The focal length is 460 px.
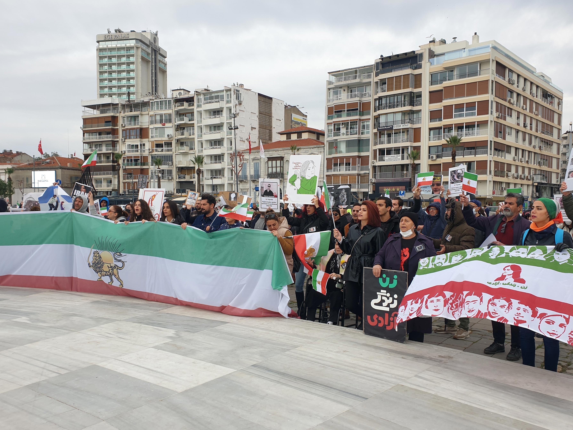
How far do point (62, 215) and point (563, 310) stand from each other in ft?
28.1

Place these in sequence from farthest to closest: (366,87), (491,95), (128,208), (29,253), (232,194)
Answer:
(366,87)
(491,95)
(232,194)
(128,208)
(29,253)

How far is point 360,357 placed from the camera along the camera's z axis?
518cm

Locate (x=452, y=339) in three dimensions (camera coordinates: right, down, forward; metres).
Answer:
(2.30, 1.74, 6.42)

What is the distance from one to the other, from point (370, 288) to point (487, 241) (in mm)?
2361

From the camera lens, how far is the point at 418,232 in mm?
6142

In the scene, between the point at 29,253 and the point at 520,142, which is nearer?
the point at 29,253

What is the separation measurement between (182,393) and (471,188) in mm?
6870

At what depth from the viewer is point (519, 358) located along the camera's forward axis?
552 cm

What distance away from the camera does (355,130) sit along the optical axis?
208 feet

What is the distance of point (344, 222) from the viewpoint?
9.76 meters

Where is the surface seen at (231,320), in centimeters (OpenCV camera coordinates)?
(-81, 156, 677)

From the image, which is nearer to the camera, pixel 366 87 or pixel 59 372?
pixel 59 372

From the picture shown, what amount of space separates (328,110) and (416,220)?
61838 millimetres

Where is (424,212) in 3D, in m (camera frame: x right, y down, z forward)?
(2.70, -0.05, 9.01)

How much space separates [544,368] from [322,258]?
3138 mm

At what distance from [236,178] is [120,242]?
5077 centimetres

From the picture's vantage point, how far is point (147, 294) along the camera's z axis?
8.17 metres

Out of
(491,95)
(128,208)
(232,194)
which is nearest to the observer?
(128,208)

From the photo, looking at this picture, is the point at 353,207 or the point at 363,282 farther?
the point at 353,207

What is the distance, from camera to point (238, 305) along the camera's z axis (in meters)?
7.09

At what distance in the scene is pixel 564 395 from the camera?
426cm

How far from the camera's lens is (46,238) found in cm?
912
